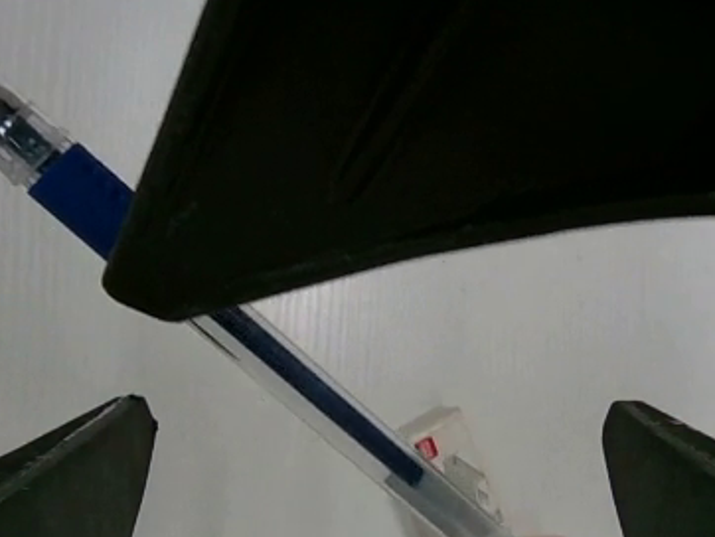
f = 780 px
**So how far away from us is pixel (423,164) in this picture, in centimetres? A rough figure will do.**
approx. 9 cm

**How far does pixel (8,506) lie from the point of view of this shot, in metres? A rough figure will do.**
approx. 0.09 m

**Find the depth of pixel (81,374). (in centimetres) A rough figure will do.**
approx. 25 cm

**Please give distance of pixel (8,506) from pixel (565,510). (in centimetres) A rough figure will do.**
approx. 28 cm

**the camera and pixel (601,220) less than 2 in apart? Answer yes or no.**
no

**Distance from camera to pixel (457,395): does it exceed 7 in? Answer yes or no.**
yes

